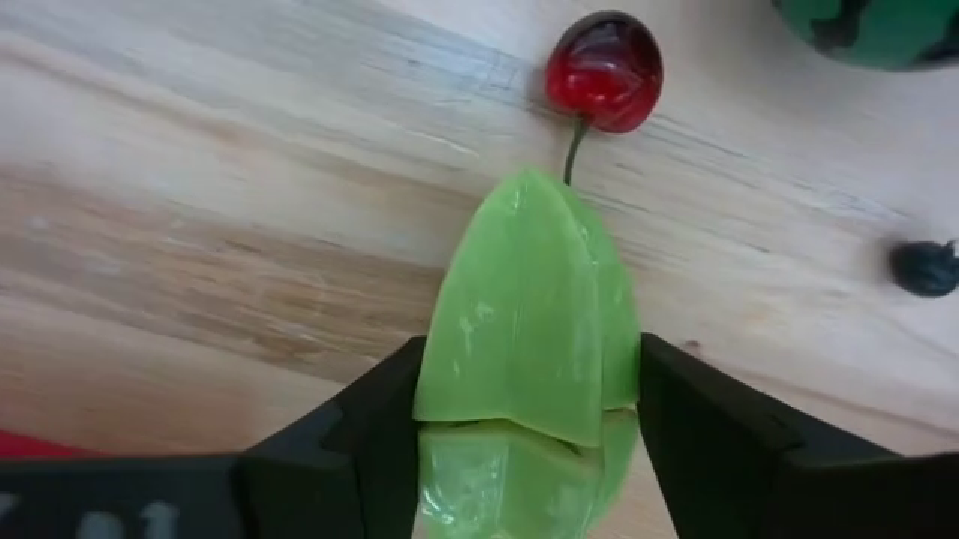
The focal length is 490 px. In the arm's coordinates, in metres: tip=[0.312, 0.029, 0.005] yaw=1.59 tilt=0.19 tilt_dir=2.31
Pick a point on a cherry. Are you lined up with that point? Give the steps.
Cherry: at (604, 71)
Going straight down, the gripper lands at: (529, 358)
Offset right in the image ≈ 0.014 m
Offset up in the image ≈ 0.061 m
Image right, in the arm's axes = (cos(yaw), sin(yaw)) = (cos(1.59), sin(1.59)) = (-0.019, 1.000)
Image up, in the arm's axes = (-sin(yaw), cos(yaw)) = (-1.000, -0.019)
Move = offset right * image right + offset up * image up = 0.014 * (-0.019, 1.000) + 0.061 * (-1.000, -0.019) = (-0.061, 0.013) m
Target = tip + move = (0.312, 0.029) + (-0.061, 0.013) = (0.251, 0.042) m
Distance to move = sqrt((-0.061)^2 + 0.013^2) = 0.062 m
Lined up (within 0.02 m)? 0.062 >= 0.02, so no
